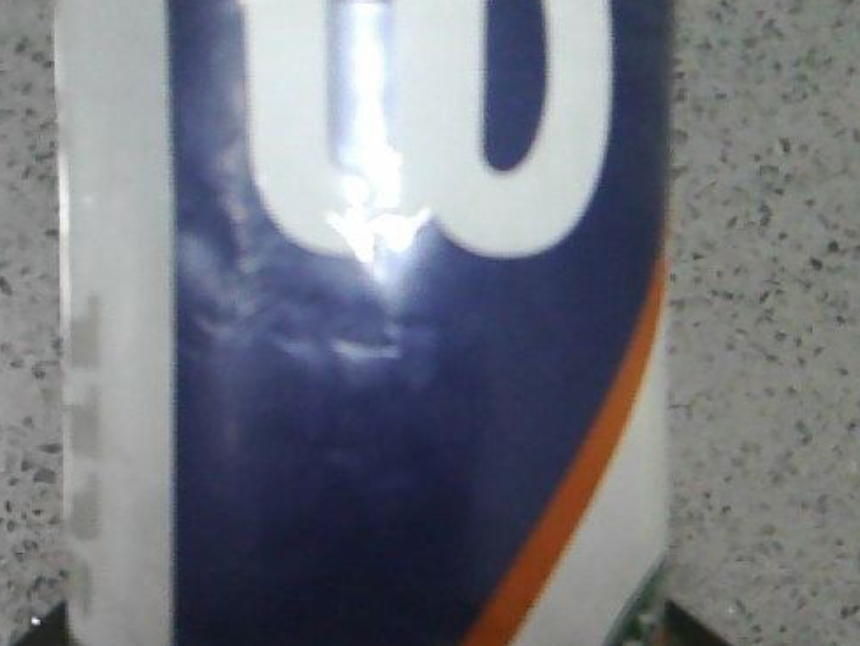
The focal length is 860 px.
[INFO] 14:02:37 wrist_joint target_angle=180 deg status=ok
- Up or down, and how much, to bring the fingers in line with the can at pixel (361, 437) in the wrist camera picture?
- 4.1 cm up
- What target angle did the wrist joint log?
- 180 degrees
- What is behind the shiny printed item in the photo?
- A speckled grey surface
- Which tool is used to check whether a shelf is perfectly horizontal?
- A spirit level
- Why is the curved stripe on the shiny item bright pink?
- It isn't pink; it's orange
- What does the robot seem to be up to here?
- Probably reaching for or grasping the printed item
